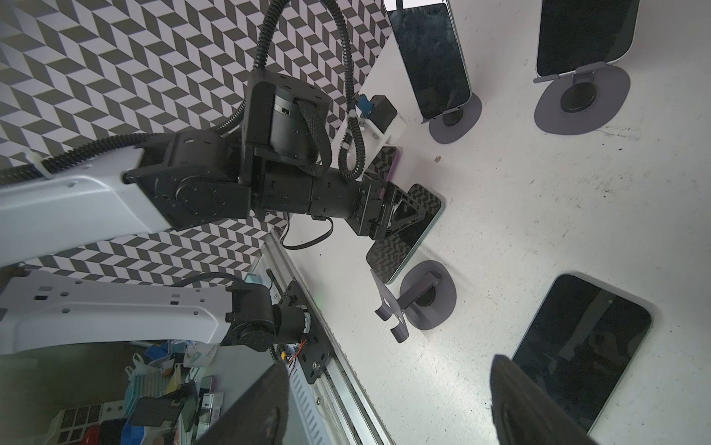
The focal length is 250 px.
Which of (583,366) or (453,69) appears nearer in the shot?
(583,366)

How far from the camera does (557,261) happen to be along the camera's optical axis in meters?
0.26

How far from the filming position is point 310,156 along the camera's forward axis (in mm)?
243

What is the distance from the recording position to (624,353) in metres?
0.20

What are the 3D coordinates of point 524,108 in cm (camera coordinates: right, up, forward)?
(18.6, 15.9, 32.5)

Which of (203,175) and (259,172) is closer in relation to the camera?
(203,175)

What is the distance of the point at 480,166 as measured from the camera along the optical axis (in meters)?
0.34

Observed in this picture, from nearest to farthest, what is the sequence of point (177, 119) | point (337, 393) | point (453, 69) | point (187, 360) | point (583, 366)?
point (583, 366) → point (453, 69) → point (337, 393) → point (177, 119) → point (187, 360)

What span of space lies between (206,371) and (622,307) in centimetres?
89.2

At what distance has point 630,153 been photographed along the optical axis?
0.24 metres

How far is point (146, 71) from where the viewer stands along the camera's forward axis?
43.5cm

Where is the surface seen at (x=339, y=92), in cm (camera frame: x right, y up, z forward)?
(-11.2, 35.3, 64.6)

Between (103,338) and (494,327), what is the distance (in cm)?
46.1

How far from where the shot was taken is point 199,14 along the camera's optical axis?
0.44 metres

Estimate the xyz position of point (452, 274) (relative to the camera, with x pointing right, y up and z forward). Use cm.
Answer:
(9.1, -4.6, 32.1)

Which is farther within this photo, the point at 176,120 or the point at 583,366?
the point at 176,120

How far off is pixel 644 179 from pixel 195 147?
0.42 meters

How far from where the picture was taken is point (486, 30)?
405 millimetres

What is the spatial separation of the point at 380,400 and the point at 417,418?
0.06m

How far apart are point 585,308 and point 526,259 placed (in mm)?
66

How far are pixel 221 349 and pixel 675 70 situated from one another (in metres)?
0.95

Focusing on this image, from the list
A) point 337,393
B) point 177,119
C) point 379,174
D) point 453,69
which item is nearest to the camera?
point 453,69

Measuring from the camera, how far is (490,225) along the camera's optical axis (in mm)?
308
